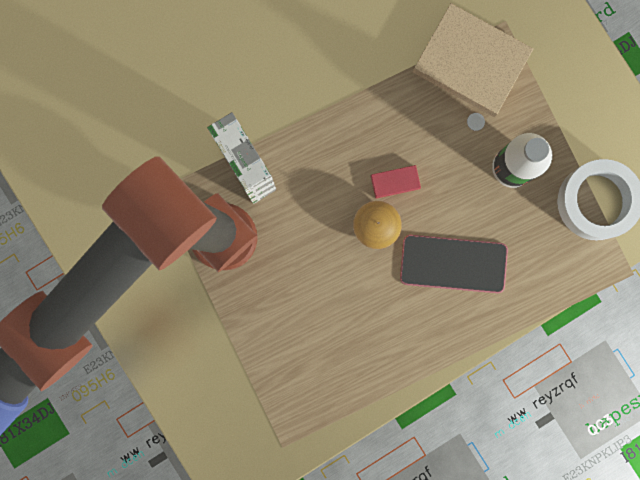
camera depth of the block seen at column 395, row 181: 5.2 ft
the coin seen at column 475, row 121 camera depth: 5.3 ft
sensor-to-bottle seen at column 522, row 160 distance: 4.8 ft
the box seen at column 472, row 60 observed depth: 5.2 ft
